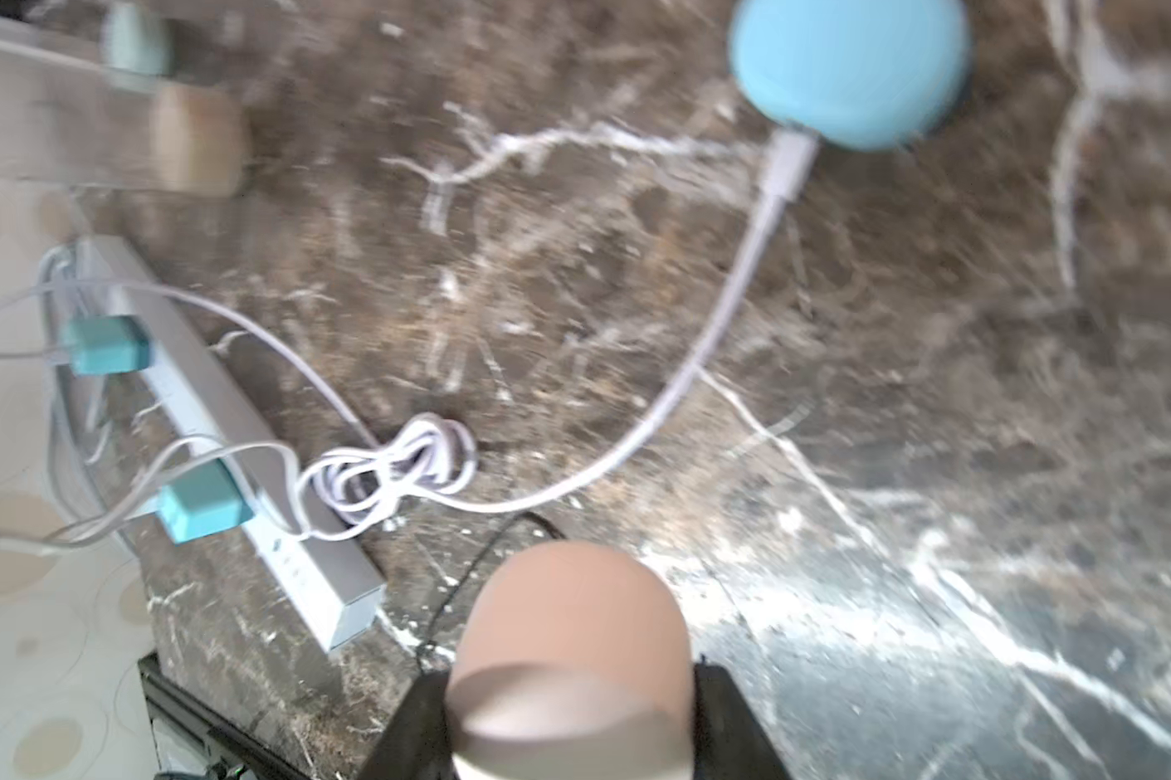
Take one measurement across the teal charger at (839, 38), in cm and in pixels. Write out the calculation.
Real size ≈ 6.1 cm
Opposite edges: (739, 2), (962, 83)
Size in the image = √((962 − 739)² + (83 − 2)²) = 237 px
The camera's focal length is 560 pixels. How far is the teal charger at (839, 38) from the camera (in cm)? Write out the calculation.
Depth = focal length × real size / size in the image = 560 × 6.1 / 237 = 14.4 cm
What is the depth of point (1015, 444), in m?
0.156
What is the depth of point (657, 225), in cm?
20.9
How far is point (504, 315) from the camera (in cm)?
26.0
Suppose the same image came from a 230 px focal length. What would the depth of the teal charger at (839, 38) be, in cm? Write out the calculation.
Depth = focal length × real size / size in the image = 230 × 6.1 / 237 = 5.9 cm
